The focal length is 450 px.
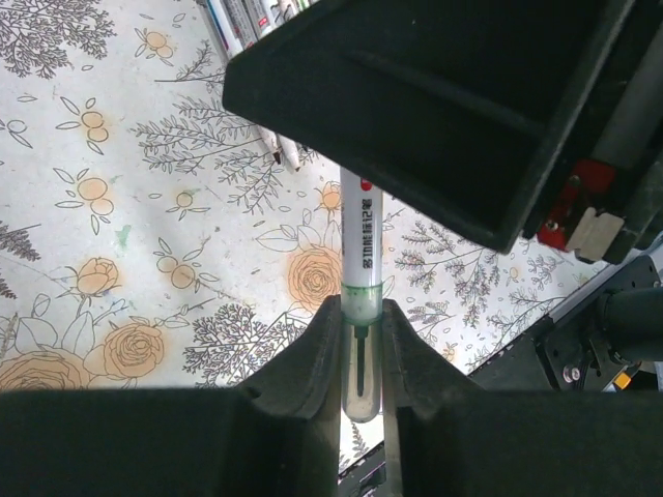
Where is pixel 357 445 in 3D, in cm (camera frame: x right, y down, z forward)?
(1.6, 11.8, 26.4)

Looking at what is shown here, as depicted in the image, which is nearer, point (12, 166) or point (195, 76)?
point (12, 166)

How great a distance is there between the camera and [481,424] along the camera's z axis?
0.108 ft

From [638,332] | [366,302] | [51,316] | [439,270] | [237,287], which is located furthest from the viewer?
[638,332]

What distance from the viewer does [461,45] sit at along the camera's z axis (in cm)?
8.7

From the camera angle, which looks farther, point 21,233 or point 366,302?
point 21,233

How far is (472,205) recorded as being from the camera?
92 mm

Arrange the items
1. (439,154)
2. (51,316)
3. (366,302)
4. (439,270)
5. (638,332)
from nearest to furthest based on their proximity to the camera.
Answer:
(439,154)
(366,302)
(51,316)
(439,270)
(638,332)

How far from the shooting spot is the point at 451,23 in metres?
0.087

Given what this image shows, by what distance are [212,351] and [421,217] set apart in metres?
0.167

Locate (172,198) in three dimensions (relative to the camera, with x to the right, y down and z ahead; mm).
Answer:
(-84, -27, 247)

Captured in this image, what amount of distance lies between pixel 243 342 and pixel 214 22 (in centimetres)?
18.9

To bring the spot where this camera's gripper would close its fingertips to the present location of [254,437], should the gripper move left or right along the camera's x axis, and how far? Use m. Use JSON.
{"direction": "left", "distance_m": 0.019}

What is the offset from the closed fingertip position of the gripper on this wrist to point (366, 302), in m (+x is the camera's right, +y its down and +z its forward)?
(-0.002, -0.006, -0.029)

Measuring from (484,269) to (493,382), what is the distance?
8.4 centimetres

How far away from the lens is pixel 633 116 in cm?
7.1

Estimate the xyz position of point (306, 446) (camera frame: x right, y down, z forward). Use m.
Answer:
(-0.003, 0.024, 0.054)

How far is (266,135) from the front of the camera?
0.886 feet

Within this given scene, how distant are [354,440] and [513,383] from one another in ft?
0.452

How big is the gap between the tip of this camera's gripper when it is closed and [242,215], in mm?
134

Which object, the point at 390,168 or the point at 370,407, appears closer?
the point at 390,168

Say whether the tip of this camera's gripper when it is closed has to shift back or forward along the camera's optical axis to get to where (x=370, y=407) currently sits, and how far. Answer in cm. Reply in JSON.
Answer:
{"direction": "back", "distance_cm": 2.1}

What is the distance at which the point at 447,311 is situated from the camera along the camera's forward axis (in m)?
0.312

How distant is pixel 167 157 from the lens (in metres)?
0.250

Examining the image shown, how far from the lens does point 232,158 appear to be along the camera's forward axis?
0.266 metres

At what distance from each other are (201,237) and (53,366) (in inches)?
3.51

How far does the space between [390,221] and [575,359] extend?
199mm
